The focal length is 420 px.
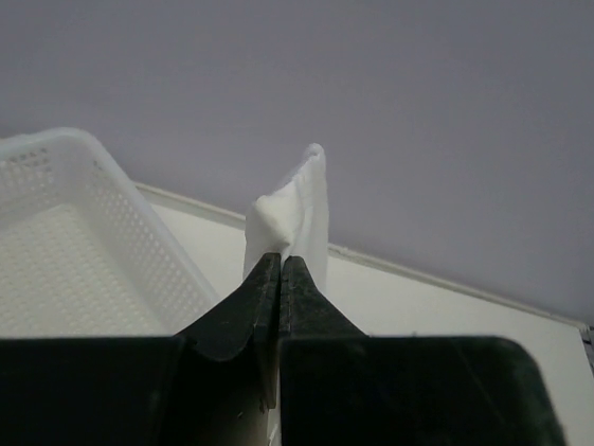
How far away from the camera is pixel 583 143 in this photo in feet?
1.444

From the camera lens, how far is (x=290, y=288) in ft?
0.350

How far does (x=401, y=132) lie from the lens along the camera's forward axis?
18.22 inches

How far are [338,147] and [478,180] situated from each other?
17.9cm

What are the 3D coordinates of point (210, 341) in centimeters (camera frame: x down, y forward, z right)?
(2.1, 7.4, -1.6)

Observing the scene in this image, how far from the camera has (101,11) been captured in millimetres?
385

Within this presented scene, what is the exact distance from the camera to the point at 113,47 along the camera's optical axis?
417mm

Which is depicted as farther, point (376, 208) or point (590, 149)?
point (376, 208)

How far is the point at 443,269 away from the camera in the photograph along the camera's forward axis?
0.698 meters

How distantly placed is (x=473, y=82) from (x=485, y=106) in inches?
1.38

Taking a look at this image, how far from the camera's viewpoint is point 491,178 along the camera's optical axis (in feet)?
1.649

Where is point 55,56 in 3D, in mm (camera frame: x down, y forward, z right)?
(-177, 436, -257)

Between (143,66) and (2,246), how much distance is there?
253 millimetres

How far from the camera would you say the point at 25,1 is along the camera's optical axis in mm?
387

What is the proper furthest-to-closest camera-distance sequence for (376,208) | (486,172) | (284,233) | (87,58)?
1. (376,208)
2. (486,172)
3. (87,58)
4. (284,233)

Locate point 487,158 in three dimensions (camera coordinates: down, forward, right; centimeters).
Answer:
(-7.5, 47.7, 22.1)

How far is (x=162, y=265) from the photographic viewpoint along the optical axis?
0.470 m

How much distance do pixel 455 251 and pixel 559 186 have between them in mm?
188

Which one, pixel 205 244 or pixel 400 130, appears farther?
pixel 205 244

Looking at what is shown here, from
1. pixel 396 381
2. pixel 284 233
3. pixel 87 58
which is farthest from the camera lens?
pixel 87 58

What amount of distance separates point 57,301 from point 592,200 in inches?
25.34

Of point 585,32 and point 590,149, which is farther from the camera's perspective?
point 590,149

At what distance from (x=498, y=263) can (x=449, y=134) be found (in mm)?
305
